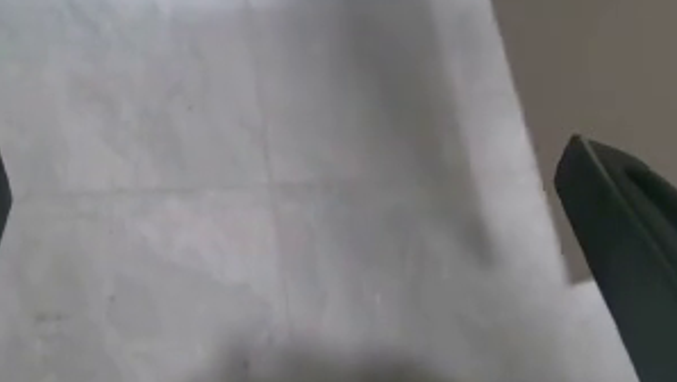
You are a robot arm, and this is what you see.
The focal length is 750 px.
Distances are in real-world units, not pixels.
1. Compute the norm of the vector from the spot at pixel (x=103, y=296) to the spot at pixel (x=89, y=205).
99 mm
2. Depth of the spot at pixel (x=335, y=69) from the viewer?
918 mm
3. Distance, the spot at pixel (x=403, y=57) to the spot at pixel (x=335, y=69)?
92 mm
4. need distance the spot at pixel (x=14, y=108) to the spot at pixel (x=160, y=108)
159 mm
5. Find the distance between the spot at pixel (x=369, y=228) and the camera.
851 mm
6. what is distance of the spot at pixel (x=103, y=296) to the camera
740 mm
